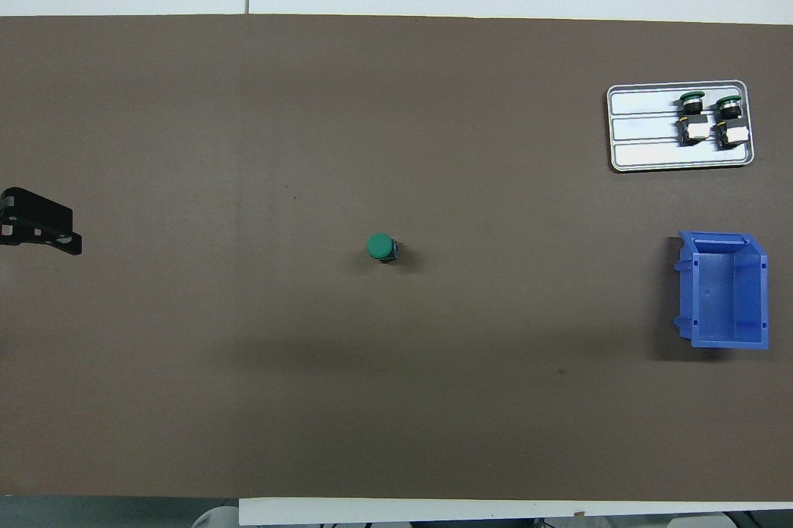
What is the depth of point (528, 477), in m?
0.820
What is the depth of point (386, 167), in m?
0.872
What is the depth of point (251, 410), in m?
0.821
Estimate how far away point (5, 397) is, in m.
0.823
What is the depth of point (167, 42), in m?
0.882
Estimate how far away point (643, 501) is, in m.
0.819
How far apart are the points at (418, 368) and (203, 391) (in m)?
0.342
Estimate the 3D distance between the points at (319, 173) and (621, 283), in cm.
53.3
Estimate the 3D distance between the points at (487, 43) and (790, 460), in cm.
84.1
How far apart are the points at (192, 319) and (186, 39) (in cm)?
47.4
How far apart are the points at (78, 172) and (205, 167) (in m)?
0.219
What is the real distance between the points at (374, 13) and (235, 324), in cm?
57.0
